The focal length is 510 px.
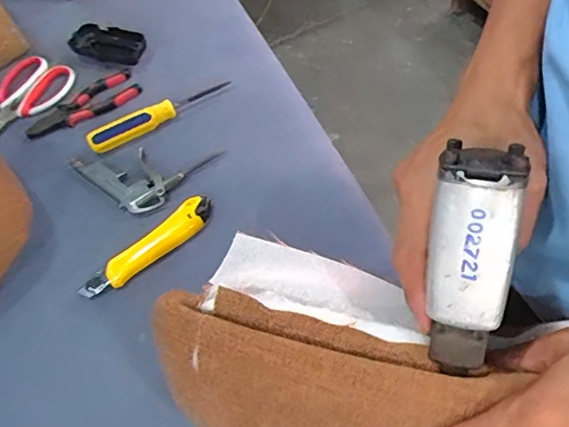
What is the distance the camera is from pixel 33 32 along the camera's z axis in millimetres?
802

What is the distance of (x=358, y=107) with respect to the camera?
1.649 metres

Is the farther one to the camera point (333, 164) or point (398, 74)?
point (398, 74)

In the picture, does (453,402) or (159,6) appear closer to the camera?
(453,402)

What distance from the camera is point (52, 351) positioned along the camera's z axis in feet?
1.712

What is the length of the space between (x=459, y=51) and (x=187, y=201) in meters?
1.494

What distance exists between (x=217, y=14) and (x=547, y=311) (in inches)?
25.42

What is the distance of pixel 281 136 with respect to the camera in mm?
653

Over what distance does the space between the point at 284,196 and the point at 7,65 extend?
47.4cm

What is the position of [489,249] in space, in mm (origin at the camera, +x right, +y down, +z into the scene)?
(100, 18, 243)

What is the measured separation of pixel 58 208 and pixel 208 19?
14.34 inches

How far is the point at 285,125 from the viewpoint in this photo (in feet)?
2.172

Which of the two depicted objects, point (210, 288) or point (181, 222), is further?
point (181, 222)

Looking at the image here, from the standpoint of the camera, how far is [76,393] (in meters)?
0.496

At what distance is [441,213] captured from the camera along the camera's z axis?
9.78 inches

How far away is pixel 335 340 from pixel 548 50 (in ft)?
0.678

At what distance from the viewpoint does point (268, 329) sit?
0.324 meters

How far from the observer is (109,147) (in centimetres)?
65.7

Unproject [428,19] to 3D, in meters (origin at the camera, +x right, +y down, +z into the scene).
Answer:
(0.516, -0.695, 1.790)

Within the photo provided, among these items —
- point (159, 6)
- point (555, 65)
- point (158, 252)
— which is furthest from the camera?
point (159, 6)

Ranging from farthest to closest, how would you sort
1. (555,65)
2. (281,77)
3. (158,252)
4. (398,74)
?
(398,74) > (281,77) > (158,252) > (555,65)

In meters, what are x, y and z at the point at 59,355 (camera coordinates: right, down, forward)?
(-0.227, 0.144, 0.519)

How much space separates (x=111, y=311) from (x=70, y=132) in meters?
0.276
